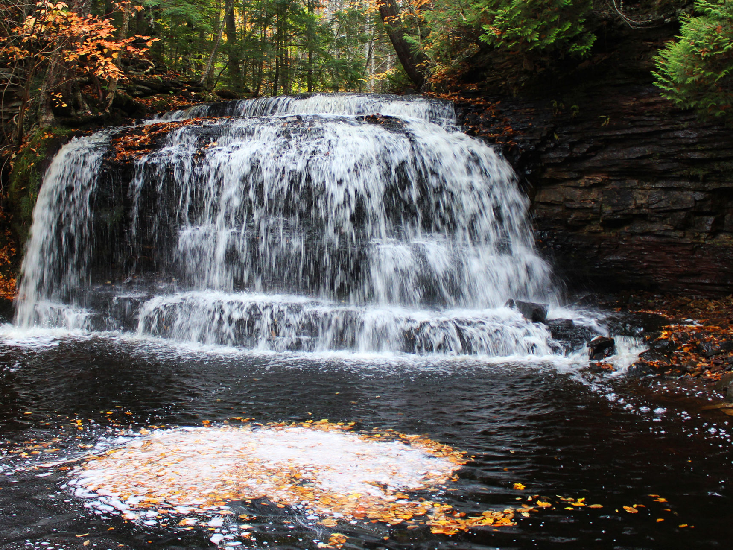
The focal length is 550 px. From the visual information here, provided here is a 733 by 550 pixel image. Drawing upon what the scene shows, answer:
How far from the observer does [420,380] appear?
608cm

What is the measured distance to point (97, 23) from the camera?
367 inches

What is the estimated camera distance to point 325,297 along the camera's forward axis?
8670mm

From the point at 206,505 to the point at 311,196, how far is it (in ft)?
21.5

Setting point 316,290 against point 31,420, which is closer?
point 31,420

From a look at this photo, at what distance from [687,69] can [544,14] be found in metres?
2.64

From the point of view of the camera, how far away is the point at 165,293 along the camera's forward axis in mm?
8667

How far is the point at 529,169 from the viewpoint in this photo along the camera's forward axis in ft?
32.5

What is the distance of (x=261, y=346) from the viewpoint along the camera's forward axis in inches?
294

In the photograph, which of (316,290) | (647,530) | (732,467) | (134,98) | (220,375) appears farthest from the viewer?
(134,98)

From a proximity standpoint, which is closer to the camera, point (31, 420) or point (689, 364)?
point (31, 420)

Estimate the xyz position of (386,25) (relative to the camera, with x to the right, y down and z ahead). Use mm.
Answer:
(523, -6582, 14682)

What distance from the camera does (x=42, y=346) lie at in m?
7.26

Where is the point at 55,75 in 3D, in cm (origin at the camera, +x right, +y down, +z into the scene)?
(-601, -386, 1039)

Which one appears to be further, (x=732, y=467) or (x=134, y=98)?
(x=134, y=98)

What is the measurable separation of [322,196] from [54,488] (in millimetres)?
6505

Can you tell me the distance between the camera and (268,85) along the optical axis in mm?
20292

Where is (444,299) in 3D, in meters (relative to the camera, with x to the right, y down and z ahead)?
(1.20, 0.38, 8.63)

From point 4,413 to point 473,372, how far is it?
4.76 m

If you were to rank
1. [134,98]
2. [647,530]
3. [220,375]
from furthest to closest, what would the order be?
1. [134,98]
2. [220,375]
3. [647,530]

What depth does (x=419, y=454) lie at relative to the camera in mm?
4142

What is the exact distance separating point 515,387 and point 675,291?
4.56 m

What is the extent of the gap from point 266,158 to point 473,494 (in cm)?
719
